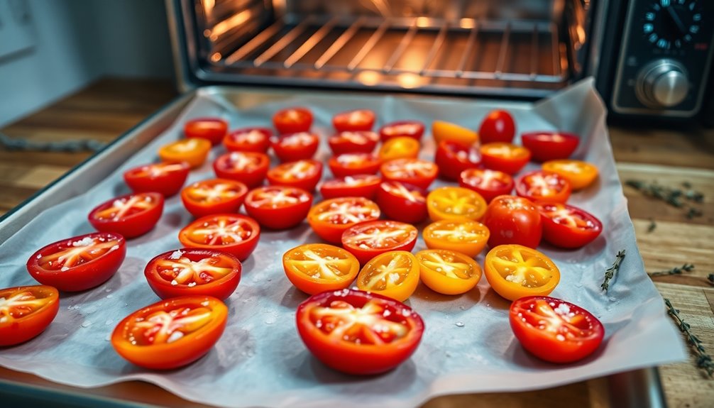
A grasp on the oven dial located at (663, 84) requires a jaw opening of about 4 cm.
